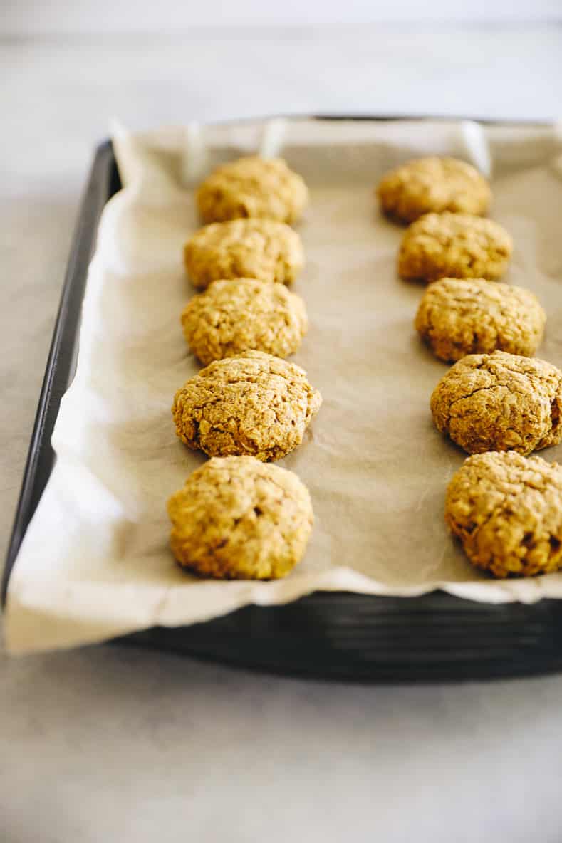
how wide the oatmeal cookie at (241, 519) is?
roughly 54 millimetres
Measure longest side of the golden brown cookie at (246, 407).
About 65 millimetres, I think.
How far off is the oatmeal cookie at (241, 519) from whoever took this picture?
477 millimetres.
distance the golden brown cookie at (246, 407) and the oatmeal cookie at (241, 519)
Somewhere around 69 millimetres.
